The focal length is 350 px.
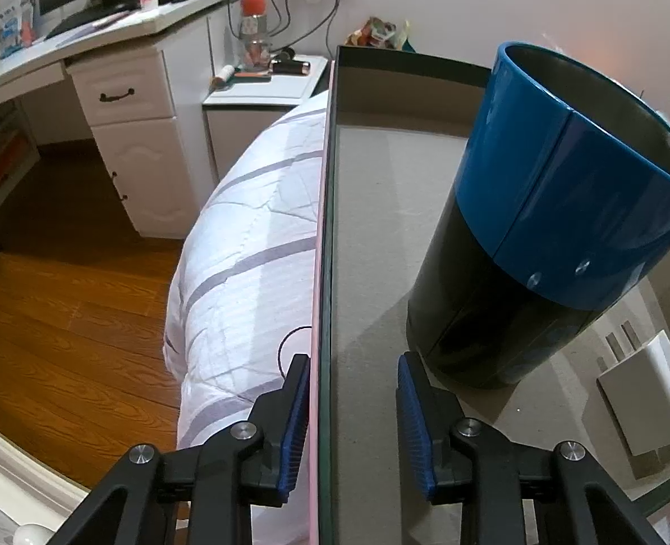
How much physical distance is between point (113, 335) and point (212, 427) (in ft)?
3.14

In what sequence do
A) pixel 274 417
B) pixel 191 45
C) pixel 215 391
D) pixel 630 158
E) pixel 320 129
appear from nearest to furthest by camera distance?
pixel 630 158 → pixel 274 417 → pixel 215 391 → pixel 320 129 → pixel 191 45

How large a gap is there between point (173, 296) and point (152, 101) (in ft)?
2.17

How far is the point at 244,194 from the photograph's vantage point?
19.2cm

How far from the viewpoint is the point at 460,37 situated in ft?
2.87

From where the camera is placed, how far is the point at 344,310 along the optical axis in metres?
0.15

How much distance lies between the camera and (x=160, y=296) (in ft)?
3.07

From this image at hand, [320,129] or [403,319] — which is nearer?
[403,319]

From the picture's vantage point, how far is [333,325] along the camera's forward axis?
0.463 feet

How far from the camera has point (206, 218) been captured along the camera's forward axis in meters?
0.19

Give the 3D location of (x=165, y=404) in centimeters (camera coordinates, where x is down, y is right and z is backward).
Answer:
(33.0, -43.3, -75.8)

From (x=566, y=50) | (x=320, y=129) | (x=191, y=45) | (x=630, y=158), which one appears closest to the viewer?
(x=630, y=158)

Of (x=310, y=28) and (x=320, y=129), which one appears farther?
(x=310, y=28)

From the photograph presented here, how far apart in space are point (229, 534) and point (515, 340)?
86 mm

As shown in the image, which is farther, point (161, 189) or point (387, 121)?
point (161, 189)

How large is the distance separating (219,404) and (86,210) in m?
1.45

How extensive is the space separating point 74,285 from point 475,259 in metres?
1.27

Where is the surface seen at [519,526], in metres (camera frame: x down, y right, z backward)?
(0.047, 0.033, -0.044)

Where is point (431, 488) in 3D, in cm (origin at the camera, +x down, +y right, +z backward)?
(4.6, 2.0, -6.2)

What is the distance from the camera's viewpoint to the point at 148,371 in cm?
80.5

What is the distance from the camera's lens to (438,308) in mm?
109

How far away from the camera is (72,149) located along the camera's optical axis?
4.648 feet

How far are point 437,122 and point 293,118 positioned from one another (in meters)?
0.11
